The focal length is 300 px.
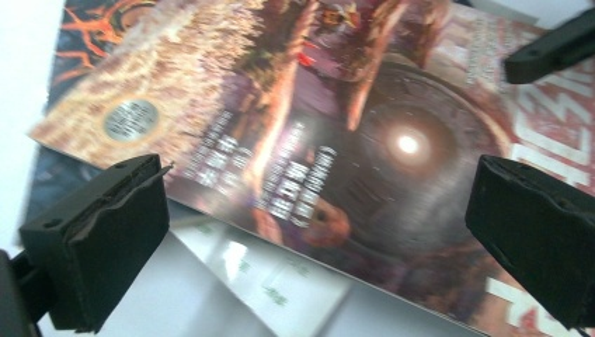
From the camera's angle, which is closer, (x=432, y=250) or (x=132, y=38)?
(x=432, y=250)

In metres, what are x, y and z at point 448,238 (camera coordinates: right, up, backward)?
(0.063, -0.029, -0.125)

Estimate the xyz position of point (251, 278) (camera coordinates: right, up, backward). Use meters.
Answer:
(-0.018, -0.045, -0.124)

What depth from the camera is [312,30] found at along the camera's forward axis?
17.3 cm

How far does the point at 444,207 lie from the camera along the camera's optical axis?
13.0cm

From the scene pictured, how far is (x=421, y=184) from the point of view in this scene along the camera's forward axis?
5.26 inches

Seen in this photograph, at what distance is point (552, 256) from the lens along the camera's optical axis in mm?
62

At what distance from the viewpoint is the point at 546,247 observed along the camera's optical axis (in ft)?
0.208

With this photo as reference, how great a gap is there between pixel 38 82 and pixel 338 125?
7.35 inches

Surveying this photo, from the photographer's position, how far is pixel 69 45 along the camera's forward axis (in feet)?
0.544

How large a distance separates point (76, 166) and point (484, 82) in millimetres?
206

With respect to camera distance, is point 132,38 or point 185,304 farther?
point 132,38

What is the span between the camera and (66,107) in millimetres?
142

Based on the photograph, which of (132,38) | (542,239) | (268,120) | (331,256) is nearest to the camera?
(542,239)

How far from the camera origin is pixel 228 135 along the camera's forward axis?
0.137 m

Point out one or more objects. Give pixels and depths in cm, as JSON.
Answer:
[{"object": "cover", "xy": [337, 141], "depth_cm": 14.0}]

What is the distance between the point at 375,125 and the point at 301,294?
3.26 inches

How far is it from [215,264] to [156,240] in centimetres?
5.2
